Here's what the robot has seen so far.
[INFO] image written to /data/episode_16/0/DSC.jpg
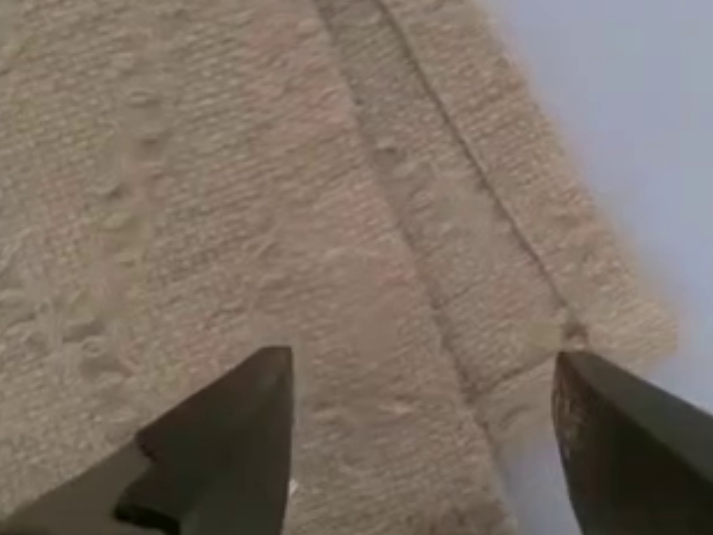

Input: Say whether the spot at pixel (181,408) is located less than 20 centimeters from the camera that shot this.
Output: Yes.
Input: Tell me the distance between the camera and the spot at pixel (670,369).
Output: 13 centimeters.
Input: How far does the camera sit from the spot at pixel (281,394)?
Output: 9 centimeters.
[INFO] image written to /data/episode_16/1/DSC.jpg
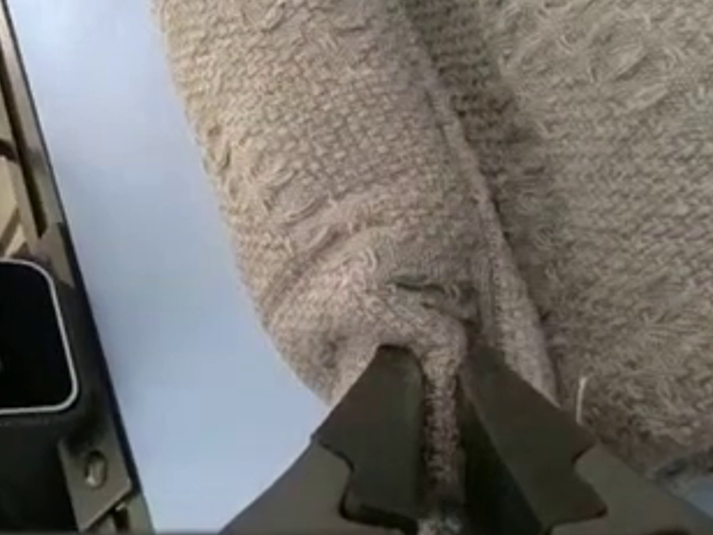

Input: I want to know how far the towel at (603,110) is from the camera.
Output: 12 centimeters.
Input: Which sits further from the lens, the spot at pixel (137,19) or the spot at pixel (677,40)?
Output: The spot at pixel (137,19).
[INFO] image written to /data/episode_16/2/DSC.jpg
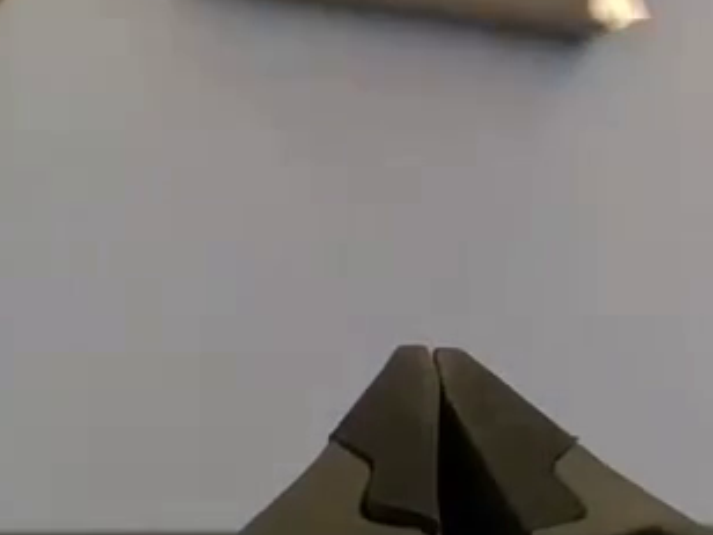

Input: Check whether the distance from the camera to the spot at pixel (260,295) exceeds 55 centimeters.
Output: No.
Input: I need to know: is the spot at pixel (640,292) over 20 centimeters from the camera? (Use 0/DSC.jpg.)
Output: No.
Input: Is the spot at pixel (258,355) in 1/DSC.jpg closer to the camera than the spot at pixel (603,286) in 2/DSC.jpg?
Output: Yes.
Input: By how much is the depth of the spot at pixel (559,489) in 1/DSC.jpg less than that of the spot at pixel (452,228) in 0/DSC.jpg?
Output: 6 centimeters.
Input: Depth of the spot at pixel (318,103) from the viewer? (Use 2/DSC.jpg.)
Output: 42 centimeters.
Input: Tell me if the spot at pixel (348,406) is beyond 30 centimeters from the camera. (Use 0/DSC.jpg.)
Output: No.
